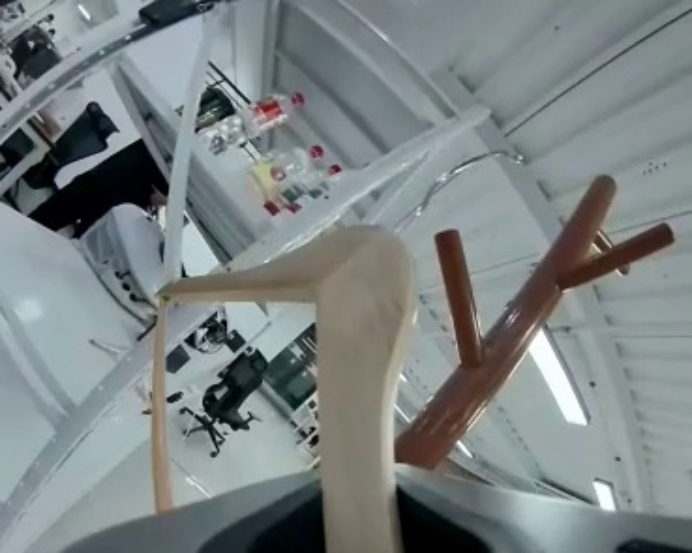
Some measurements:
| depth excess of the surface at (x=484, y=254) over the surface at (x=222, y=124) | 160.1 cm |
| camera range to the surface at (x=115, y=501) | 104.1 cm |
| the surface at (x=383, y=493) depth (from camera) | 6.9 cm |
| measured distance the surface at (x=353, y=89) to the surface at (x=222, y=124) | 36.8 cm |
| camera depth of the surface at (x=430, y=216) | 234.3 cm |
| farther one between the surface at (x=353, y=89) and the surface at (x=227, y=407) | the surface at (x=227, y=407) |
